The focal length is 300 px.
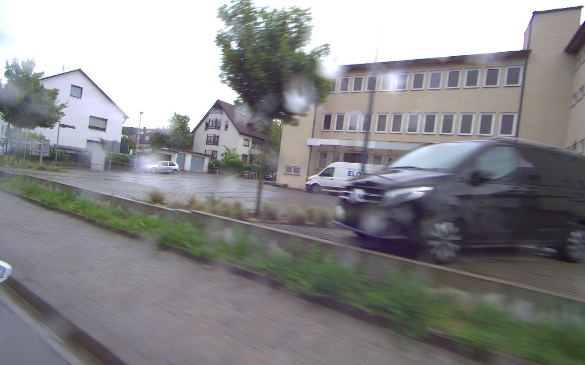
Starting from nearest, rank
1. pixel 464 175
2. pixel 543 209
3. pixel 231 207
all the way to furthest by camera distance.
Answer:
pixel 464 175, pixel 543 209, pixel 231 207

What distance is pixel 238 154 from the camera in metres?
47.8

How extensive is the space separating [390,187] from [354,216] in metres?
0.66

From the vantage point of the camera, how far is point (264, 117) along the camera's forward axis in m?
6.86

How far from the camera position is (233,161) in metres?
46.0

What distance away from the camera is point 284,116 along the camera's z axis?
741 centimetres

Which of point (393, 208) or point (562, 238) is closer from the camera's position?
point (393, 208)

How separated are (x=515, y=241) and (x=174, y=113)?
192ft

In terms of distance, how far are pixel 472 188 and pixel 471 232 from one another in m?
0.59

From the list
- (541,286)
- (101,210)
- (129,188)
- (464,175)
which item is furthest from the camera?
(129,188)

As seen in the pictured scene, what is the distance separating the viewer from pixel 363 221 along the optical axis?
425cm

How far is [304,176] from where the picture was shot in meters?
26.4

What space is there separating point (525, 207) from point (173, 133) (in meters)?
56.9

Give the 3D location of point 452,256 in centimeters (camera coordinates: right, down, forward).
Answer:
(210, 84, 399)

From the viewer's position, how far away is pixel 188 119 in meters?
58.3

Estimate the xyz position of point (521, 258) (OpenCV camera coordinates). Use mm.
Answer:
(4008, 1144, 5284)

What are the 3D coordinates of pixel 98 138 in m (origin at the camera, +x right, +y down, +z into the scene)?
(-22.67, -5.83, 34.83)

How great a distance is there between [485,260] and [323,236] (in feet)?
8.54

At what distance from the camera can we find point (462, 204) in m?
3.97

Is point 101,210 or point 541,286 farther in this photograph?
point 101,210

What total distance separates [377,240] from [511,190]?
2.12 metres

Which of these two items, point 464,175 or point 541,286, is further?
point 464,175

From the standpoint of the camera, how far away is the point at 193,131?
57932 mm
